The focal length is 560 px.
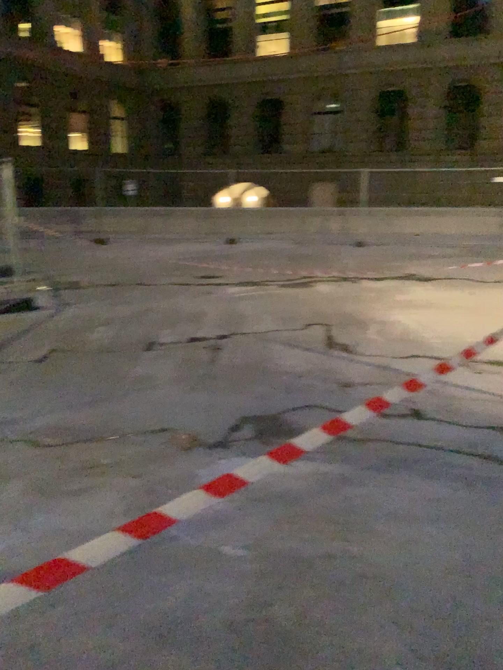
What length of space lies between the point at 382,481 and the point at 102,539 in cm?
230

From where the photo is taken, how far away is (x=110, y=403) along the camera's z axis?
4.25 metres

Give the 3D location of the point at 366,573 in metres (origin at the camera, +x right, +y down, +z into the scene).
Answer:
(0.49, 1.04, 2.35)

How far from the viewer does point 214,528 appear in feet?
8.86

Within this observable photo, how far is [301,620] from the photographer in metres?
2.09

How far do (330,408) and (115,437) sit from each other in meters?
1.57

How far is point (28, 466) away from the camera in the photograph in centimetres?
329

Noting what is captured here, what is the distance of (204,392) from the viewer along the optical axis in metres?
4.42

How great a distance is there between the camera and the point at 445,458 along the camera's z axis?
3.31 meters

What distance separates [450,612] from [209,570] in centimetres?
97

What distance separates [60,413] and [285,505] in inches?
78.8

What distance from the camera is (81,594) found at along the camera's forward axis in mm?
2268

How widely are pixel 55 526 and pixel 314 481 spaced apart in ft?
4.45

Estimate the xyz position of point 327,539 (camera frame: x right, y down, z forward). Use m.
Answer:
(0.36, 0.98, 2.58)

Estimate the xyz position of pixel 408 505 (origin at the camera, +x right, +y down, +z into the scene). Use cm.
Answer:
(81, 91, 284)

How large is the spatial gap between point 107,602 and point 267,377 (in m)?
2.72

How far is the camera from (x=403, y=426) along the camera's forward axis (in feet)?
12.1

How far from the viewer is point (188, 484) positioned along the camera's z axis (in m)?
3.07
